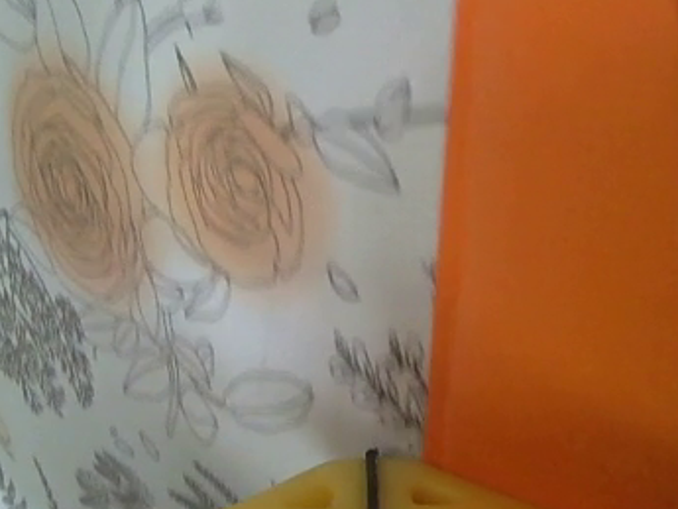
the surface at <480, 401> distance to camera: 78mm
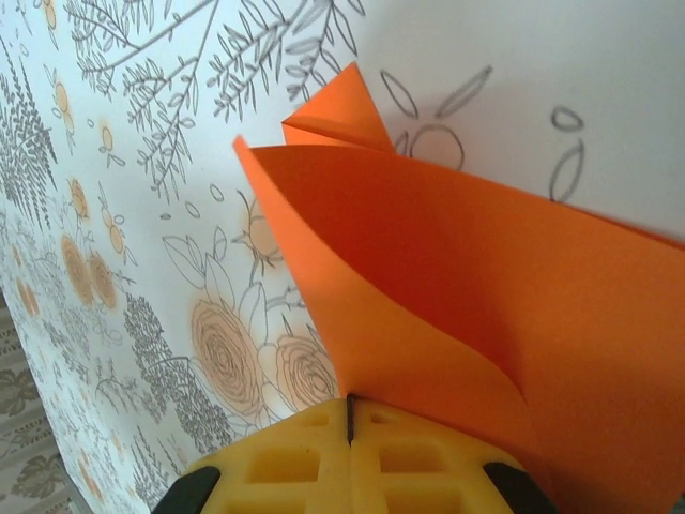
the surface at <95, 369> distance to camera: 265mm
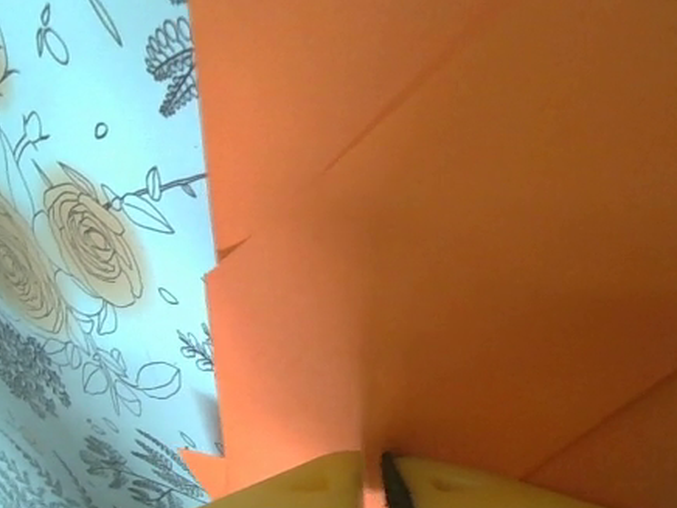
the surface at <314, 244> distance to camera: 79mm
